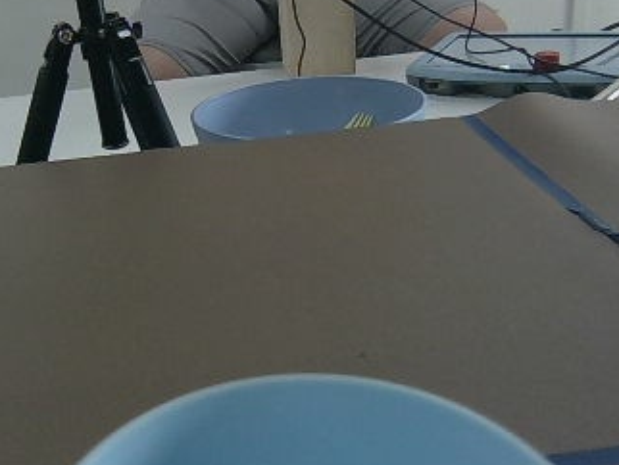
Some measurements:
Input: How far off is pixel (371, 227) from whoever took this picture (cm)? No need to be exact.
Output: About 49 cm.
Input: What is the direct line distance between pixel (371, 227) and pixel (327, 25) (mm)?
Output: Just about 776 mm.
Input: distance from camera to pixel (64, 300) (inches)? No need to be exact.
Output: 17 in, roughly.
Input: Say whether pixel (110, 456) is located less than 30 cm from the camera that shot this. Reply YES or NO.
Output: YES.
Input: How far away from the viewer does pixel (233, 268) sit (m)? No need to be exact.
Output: Pixel (233, 268) sits about 0.46 m away.
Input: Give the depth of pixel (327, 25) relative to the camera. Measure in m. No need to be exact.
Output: I'd estimate 1.22 m.
